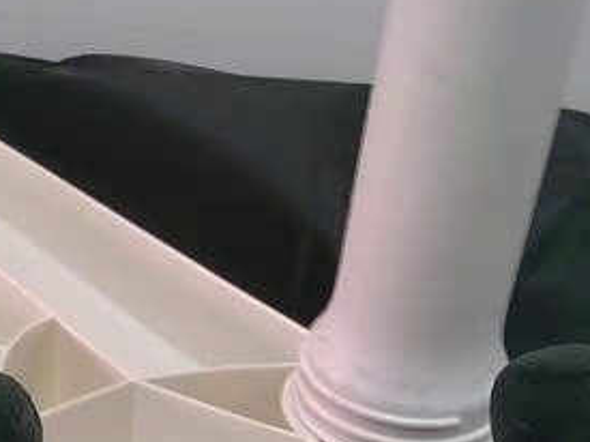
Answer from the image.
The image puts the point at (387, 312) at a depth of 16.7 cm.
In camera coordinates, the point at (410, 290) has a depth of 16.4 cm.
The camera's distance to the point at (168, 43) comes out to 53.4 cm.
